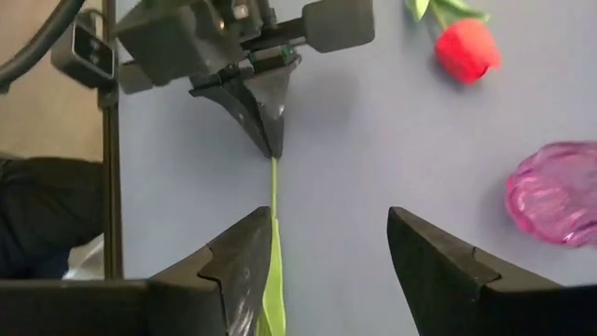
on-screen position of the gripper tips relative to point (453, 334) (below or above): Above
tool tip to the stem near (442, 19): 230 millimeters
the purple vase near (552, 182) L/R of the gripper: Right
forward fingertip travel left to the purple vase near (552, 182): 59 millimeters
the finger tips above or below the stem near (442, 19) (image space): Below
